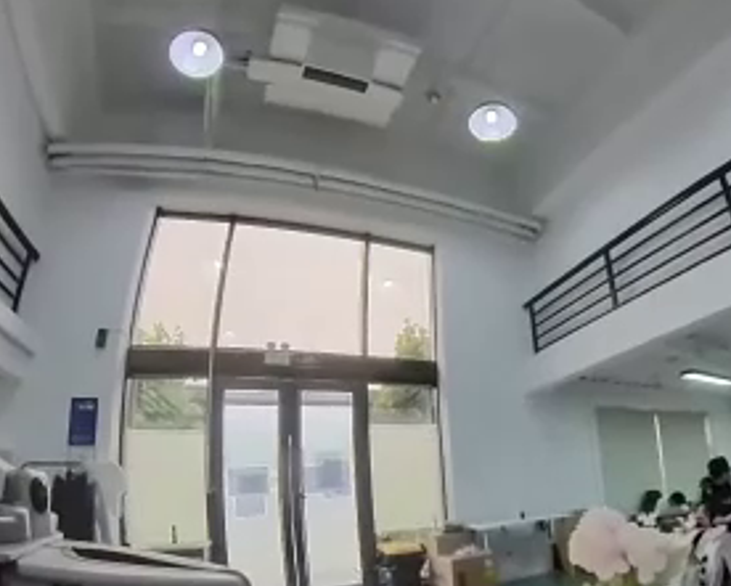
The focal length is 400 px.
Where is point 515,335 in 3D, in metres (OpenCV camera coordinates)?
(1.938, 0.498, 5.104)

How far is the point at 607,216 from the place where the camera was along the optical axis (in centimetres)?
418.1

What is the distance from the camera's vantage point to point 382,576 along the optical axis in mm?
3813

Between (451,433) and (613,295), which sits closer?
(613,295)

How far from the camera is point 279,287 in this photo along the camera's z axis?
5.230 m

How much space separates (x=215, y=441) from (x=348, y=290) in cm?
234.5

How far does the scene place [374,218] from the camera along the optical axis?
5518mm

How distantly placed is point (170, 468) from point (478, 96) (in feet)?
18.082

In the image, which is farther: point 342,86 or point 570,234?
point 570,234

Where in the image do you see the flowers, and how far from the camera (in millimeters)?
(621, 547), 273 millimeters

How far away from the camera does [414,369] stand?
492.4 centimetres

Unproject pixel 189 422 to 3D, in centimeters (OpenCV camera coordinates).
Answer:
(-196.7, 126.6, 437.4)

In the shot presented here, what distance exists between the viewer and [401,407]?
476.4 centimetres

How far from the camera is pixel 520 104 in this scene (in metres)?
5.074

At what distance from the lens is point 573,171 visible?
4.706 m

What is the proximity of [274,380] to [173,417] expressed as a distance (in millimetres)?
1163

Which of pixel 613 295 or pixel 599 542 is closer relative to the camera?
pixel 599 542

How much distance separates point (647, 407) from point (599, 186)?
347.0 centimetres
